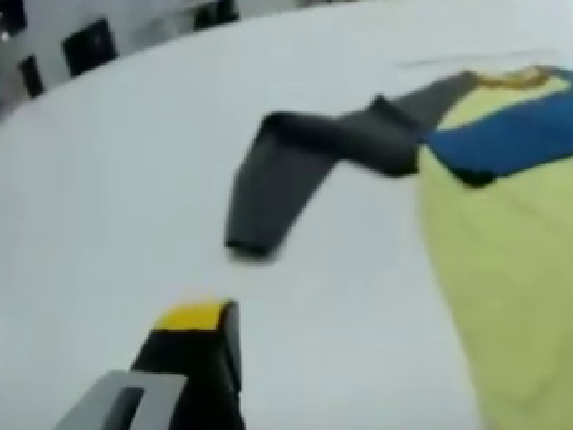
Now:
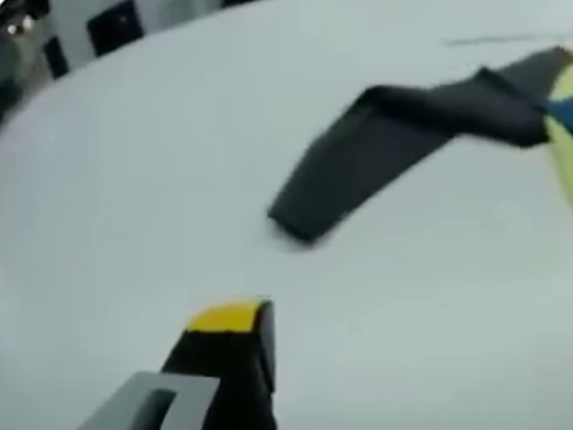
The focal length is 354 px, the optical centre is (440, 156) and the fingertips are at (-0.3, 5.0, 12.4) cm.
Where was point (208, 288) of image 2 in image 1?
[164, 298]
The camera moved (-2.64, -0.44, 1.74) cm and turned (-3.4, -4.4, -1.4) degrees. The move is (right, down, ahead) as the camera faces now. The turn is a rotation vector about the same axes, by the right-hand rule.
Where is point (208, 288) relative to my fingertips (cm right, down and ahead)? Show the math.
Same point in image 1: (164, 298)
Lens distortion: too large to triangulate
Depth ≈ 19.2 cm
Right of the camera ≈ -15.9 cm
Down from the camera ≈ 9.0 cm
Offset = (right, down, depth) - fingertips = (-15.9, 9.0, 19.2) - (-0.3, 5.0, 12.4) = (-15.6, 4.0, 6.8) cm
Would the fingertips close on that exact spot? no
